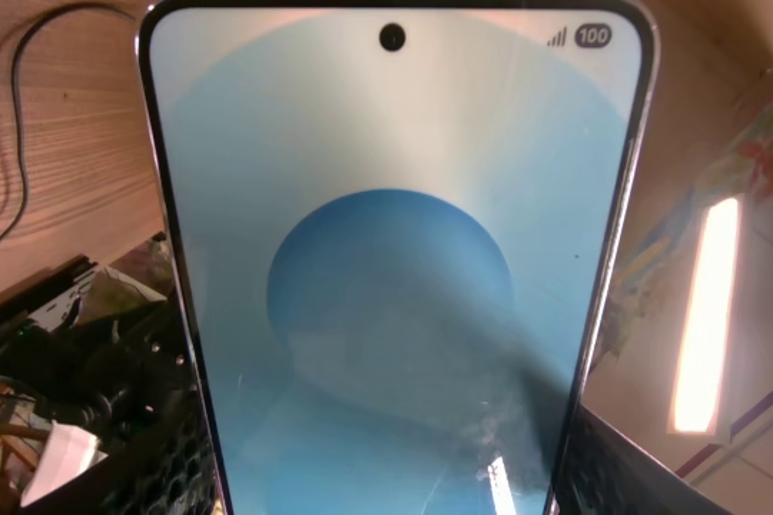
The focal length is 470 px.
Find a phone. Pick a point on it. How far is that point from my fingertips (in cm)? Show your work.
Where the fingertips would meet: pixel (382, 422), depth ≈ 9.5 cm
Phone: pixel (394, 136), depth ≈ 6.6 cm
Ahead = object depth - fingertip depth = 6.6 - 9.5 = -2.9 cm
Right of the fingertips ≈ 0.2 cm
Down from the fingertips ≈ -5.1 cm
Distance = sqrt(ahead^2 + right^2 + down^2) = sqrt((-2.9)^2 + 0.2^2 + (-5.1)^2) = 5.9 cm
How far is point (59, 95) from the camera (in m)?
0.373
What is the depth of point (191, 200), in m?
0.069
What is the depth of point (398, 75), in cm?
6.2
